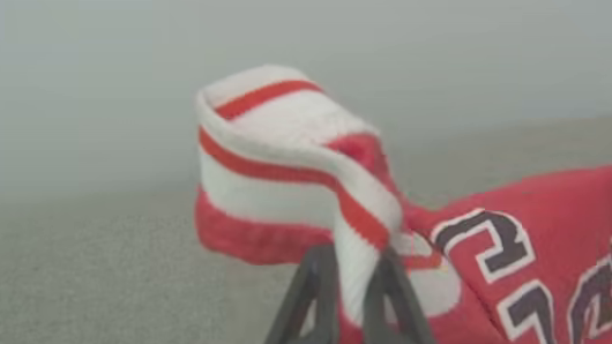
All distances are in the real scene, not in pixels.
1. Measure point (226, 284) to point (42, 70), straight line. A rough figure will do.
roughly 32 centimetres
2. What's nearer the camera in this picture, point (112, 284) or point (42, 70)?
Should be point (112, 284).
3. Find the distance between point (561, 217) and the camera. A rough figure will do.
Depth: 17 centimetres.
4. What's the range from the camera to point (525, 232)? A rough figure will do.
16 centimetres, roughly.
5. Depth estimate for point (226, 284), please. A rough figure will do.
Approximately 29 centimetres.
